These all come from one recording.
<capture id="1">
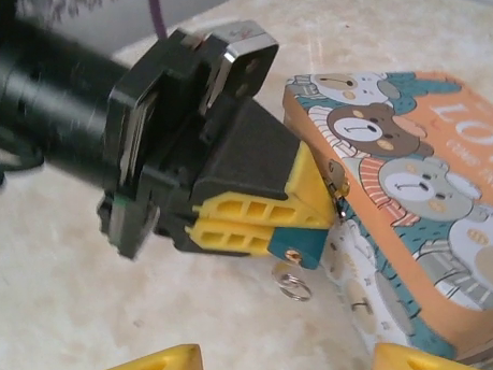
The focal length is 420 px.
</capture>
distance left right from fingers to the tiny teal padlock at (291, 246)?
0.3 cm right
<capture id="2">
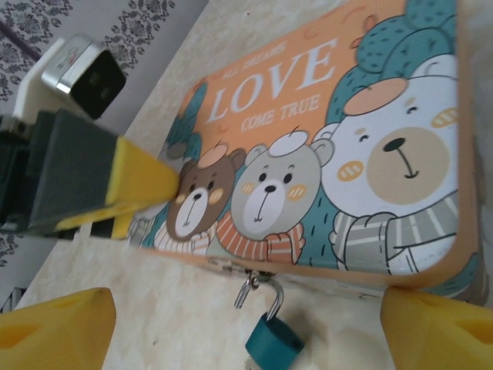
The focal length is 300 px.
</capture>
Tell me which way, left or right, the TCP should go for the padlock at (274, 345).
right
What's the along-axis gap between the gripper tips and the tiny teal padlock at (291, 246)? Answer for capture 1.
9.5 cm
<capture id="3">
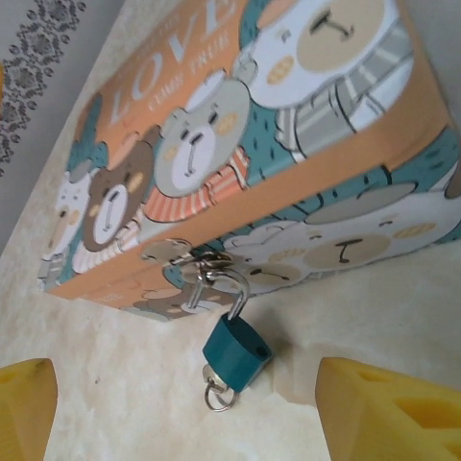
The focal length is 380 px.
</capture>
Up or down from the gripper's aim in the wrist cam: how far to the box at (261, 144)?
5.1 cm up
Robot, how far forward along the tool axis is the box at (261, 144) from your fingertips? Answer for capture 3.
3.0 cm
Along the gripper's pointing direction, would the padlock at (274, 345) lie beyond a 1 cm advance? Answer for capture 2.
yep
